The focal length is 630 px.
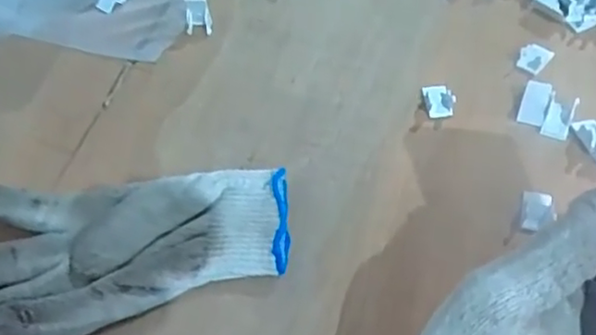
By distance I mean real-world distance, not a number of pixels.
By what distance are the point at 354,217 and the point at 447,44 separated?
0.174 meters

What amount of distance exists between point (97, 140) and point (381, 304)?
0.802 feet

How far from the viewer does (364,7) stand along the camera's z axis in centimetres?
53.9

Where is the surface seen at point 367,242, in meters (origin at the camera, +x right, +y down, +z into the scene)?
(0.045, 0.048, 0.404)

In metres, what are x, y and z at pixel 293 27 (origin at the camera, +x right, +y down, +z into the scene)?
(-0.003, -0.117, 0.531)

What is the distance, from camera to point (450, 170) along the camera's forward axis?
1.420 ft

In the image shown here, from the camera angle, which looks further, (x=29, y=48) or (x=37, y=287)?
(x=29, y=48)

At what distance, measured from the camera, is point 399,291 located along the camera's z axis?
385mm

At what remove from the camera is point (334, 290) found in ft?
1.264

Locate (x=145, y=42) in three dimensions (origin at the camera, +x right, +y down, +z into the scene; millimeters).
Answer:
(-126, -104, 528)

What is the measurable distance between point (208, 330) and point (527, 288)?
197mm

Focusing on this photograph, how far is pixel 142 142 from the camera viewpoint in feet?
1.527

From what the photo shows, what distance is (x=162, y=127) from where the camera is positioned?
473 millimetres

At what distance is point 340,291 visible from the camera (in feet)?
1.263

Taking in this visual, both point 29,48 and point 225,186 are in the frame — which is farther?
point 29,48

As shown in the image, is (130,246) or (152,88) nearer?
(130,246)

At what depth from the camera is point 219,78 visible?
1.637 feet

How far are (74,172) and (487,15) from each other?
0.346 metres

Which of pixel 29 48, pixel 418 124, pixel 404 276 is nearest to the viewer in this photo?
pixel 404 276

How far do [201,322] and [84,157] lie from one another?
0.162 meters

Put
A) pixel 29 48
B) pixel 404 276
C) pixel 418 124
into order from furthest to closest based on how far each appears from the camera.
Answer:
pixel 29 48 > pixel 418 124 > pixel 404 276

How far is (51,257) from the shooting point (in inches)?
15.98

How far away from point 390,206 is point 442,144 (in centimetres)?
6.4
